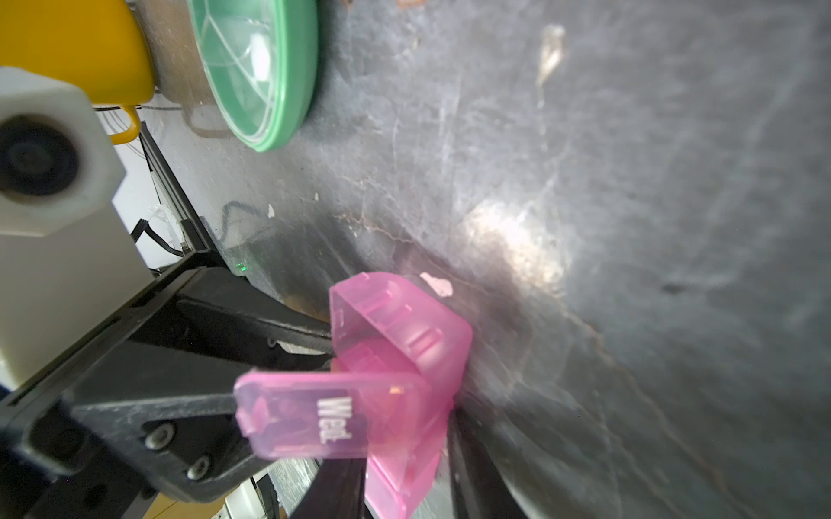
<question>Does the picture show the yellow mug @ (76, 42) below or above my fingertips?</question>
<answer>above</answer>
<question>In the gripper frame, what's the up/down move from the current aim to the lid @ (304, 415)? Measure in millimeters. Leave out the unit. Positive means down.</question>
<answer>-23</answer>
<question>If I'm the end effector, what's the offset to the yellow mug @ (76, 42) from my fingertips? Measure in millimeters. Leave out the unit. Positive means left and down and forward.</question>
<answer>[246, -126, 192]</answer>
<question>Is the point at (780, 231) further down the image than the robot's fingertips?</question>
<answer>no</answer>
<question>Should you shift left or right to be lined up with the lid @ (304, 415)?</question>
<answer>left</answer>
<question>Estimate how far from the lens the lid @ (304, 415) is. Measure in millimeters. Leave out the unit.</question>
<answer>72</answer>
